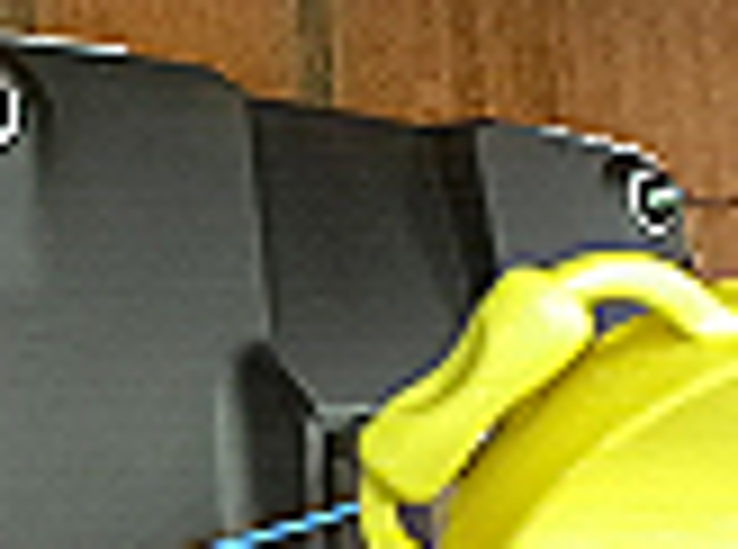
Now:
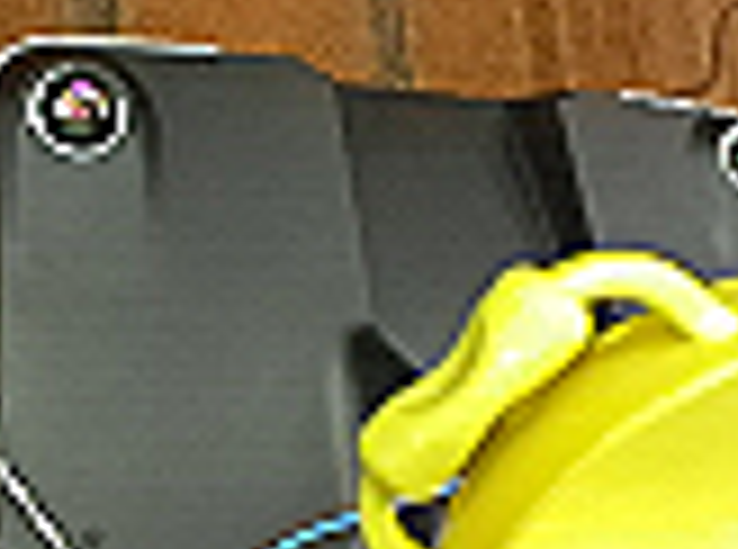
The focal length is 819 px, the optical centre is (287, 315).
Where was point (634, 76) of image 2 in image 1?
[558, 111]
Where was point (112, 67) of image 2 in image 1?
[2, 59]
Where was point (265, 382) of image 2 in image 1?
[150, 399]
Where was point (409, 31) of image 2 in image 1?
[339, 50]
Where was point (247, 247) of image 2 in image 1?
[141, 258]
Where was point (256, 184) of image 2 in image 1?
[155, 193]
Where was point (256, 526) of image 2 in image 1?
out of view
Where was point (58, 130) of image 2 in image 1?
out of view
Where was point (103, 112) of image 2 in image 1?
out of view
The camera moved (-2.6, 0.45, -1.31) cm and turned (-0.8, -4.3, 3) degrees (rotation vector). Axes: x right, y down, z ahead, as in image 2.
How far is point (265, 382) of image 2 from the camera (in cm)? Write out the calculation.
Match in image 1: (150, 399)
Lens distortion: small
Corrected for the turn = (150, 399) rotated by (0.8, 4.3, -3) degrees = (217, 392)
Disparity in x = 217 - 265 = -48 px
Pixels from centre = 217 - 287 = -70 px
Depth = (focal length × move right - pixels from centre × move ahead) / disparity = (819 × (-2.6) - (-70) × (-1.31)) / (-48) = (-2129.4 - 91.7) / (-48) = -2221.1 / (-48) = 46.3 cm
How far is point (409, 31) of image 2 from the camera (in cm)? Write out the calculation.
Match in image 1: (339, 50)
Lens distortion: small
Corrected for the turn = (339, 50) rotated by (0.8, 4.3, -3) degrees = (387, 31)
Disparity in x = 387 - 409 = -22 px
Pixels from centre = 387 - 287 = 100 px
Depth = (focal length × move right - pixels from centre × move ahead) / disparity = (819 × (-2.6) - 100 × (-1.31)) / (-22) = (-2129.4 - (-131)) / (-22) = -1998.4 / (-22) = 90.8 cm
